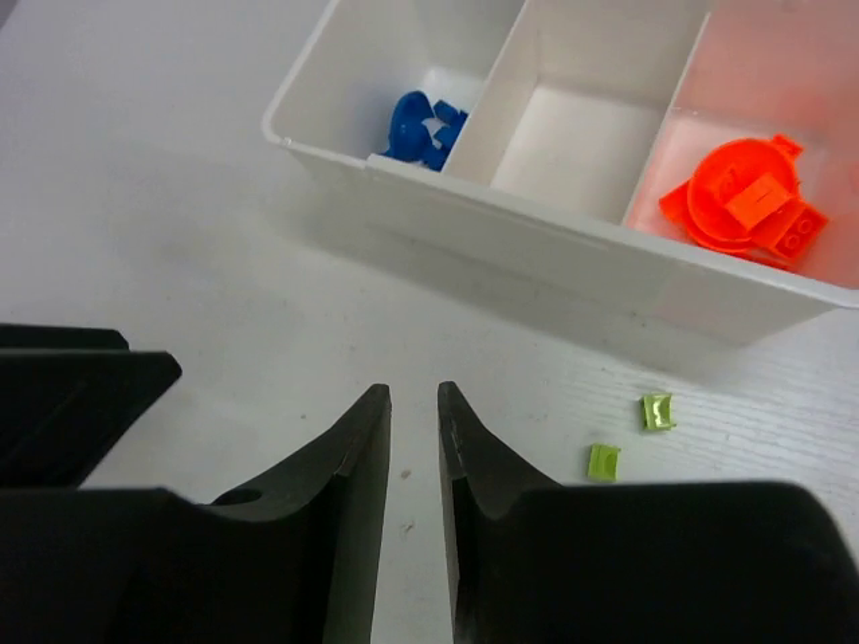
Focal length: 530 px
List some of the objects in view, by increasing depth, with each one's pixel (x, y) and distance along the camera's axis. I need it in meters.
orange plastic part: [744, 199]; 0.238 m
small green block: [603, 459]; 0.247 m
small green block: [657, 407]; 0.249 m
white divided bin: [557, 171]; 0.307 m
blue plastic part: [408, 141]; 0.318 m
blue plastic part: [447, 136]; 0.319 m
blue plastic part: [415, 106]; 0.320 m
blue plastic part: [434, 158]; 0.325 m
blue plastic part: [444, 112]; 0.330 m

